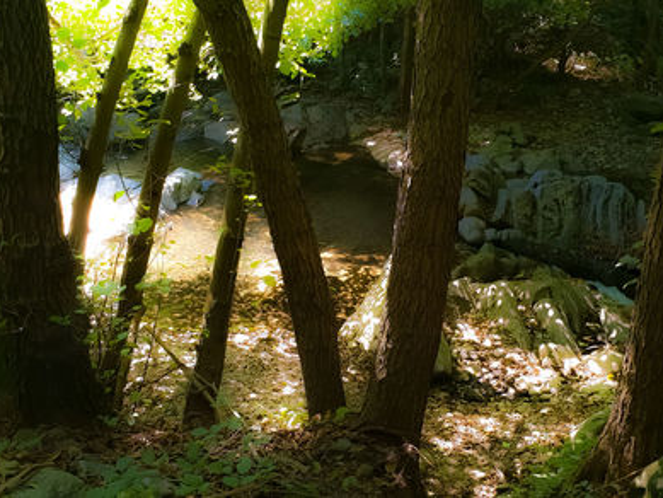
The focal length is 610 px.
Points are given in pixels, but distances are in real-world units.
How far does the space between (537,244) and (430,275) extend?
6933 millimetres

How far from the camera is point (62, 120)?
376 centimetres

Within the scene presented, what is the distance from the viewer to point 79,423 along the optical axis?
3254 millimetres

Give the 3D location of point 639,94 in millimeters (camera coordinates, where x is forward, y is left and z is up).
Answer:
(15117, -7760, 3876)

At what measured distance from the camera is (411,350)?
321 cm

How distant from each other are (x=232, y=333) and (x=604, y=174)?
8363 mm

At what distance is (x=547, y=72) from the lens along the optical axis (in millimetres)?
16874

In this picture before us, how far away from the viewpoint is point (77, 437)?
3115 millimetres

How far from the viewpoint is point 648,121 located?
14.4 metres

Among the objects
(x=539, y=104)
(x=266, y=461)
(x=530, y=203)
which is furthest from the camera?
(x=539, y=104)

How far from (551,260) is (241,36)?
750 cm

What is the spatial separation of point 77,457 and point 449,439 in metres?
3.01

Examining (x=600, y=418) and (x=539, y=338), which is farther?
(x=539, y=338)

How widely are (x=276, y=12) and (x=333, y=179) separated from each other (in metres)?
9.63

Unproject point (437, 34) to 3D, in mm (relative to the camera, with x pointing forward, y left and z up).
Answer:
(2853, -497, 1002)

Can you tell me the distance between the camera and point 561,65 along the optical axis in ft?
54.3

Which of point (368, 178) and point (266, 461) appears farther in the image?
point (368, 178)

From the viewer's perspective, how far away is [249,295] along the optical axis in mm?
8278

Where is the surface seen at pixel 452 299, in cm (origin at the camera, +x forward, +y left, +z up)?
(737, -147, -61)

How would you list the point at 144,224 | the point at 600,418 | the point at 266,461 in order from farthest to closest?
the point at 600,418
the point at 144,224
the point at 266,461

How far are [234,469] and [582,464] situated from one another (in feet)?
6.27

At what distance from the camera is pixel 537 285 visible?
7.51 m

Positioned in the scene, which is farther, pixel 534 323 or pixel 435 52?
pixel 534 323
